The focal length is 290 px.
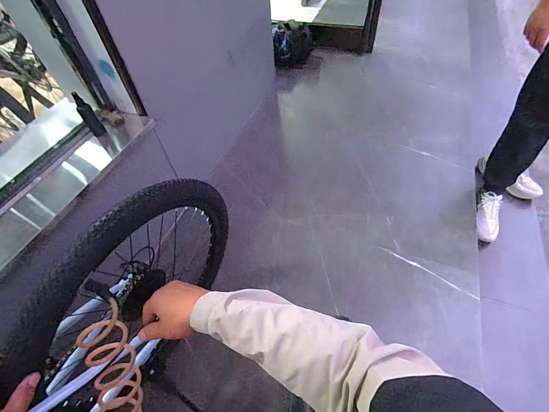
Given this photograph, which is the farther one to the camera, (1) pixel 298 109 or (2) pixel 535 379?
(1) pixel 298 109

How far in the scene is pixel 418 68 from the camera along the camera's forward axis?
169.6 centimetres

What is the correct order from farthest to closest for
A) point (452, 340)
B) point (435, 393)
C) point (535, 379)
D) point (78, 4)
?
point (535, 379)
point (452, 340)
point (78, 4)
point (435, 393)

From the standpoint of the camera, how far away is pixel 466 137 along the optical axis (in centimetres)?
136.5

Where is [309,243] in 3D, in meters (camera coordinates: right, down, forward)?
(0.132, 0.138, 1.080)

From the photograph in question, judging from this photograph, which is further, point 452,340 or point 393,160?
point 393,160

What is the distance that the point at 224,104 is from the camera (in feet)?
4.490

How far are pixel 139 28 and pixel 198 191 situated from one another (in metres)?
0.579

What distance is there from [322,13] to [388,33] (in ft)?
1.811

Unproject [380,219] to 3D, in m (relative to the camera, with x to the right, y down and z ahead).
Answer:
(0.415, 0.053, 1.132)

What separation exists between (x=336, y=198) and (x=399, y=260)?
1.118ft

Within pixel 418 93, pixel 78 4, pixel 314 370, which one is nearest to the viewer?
pixel 314 370

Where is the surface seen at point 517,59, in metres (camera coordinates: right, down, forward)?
(1.757, -1.061, 2.104)

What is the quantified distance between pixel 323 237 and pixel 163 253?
2.025 ft

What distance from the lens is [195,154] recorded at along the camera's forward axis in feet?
4.117

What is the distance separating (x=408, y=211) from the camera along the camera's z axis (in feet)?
3.764

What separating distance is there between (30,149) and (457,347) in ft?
4.695

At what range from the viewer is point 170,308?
0.423 meters

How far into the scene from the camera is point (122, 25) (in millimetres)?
802

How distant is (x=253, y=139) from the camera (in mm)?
1485

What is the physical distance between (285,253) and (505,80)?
81.35 inches

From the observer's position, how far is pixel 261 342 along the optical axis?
37.1 cm

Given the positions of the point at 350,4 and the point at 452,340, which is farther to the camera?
the point at 350,4
